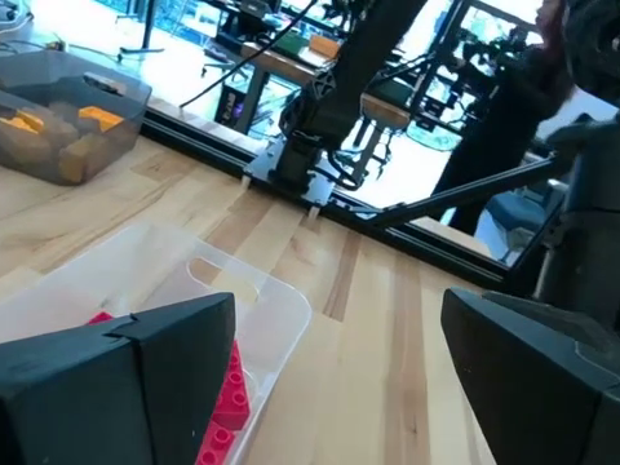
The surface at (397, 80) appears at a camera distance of 201.7 cm.
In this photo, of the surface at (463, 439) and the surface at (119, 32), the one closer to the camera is the surface at (463, 439).
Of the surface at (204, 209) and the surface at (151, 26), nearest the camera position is the surface at (204, 209).
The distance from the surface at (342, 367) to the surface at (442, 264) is 30.2 cm.
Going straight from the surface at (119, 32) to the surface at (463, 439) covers 466.0 cm.
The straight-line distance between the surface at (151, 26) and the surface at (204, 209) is 445.3 cm.
